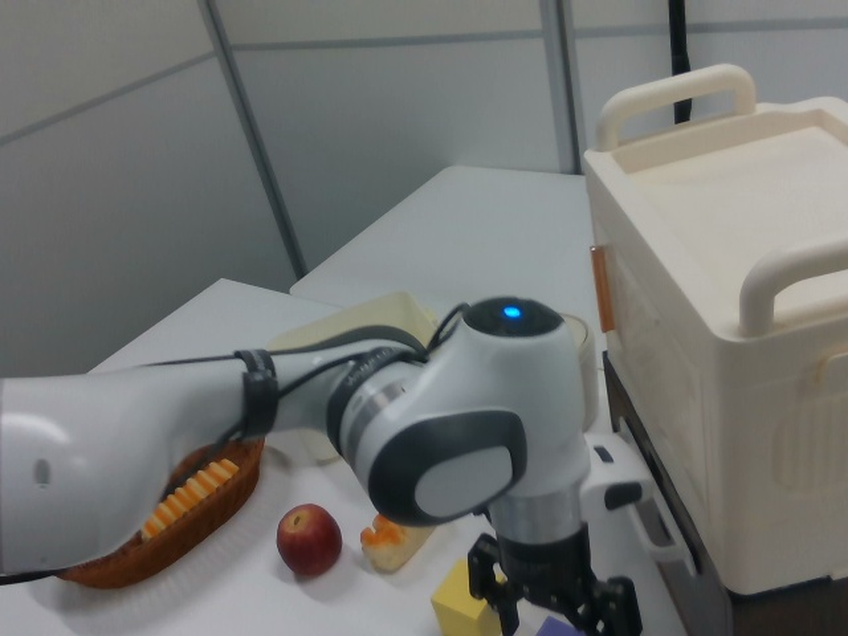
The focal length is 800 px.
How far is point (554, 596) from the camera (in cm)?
65.5
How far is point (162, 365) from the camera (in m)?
0.559
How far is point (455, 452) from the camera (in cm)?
51.4
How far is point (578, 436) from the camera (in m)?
0.581
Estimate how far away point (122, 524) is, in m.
0.451
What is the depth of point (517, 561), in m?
0.630
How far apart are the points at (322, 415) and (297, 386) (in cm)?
2.9
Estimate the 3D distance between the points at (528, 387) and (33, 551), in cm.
30.6
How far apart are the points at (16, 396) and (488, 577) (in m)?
0.452
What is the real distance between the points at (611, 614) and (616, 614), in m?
0.005
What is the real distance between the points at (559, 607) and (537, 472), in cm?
15.8
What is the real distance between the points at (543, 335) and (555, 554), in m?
0.191
